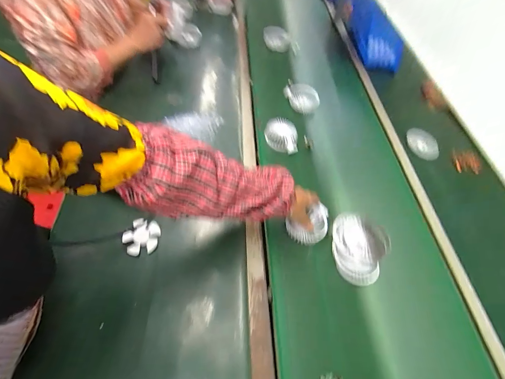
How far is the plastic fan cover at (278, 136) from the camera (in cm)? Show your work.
Opposite edges: (281, 117), (281, 152)
True span: about 9.8 cm
Span in pixels = 152 - 117 = 35 px
Focal length: about 260 px
Depth = focal length * true span / span in pixels = 260 * 9.8 / 35 = 72.8 cm
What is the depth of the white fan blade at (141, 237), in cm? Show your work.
Opposite edges: (121, 236), (160, 236)
True span: about 8.1 cm
Span in pixels = 160 - 121 = 39 px
Depth = focal length * true span / span in pixels = 260 * 8.1 / 39 = 54.0 cm
